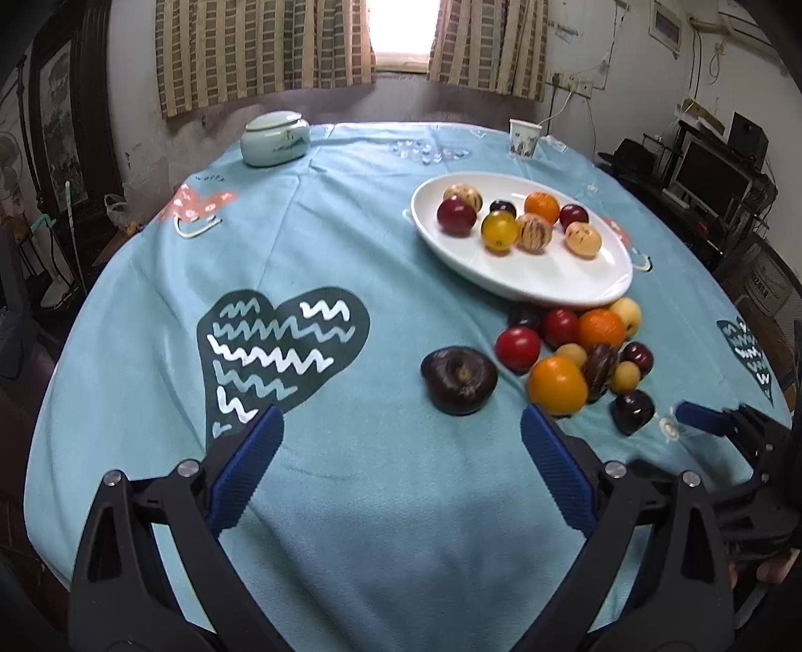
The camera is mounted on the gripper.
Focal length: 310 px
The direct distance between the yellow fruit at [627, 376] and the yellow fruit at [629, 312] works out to 6.7 centimeters.
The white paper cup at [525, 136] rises 8.3 centimeters from the table.
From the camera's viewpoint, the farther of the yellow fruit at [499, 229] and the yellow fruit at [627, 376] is the yellow fruit at [499, 229].
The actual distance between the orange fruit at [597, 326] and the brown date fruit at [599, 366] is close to 4.8 centimeters.
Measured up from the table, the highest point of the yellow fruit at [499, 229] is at 4.2 centimeters.
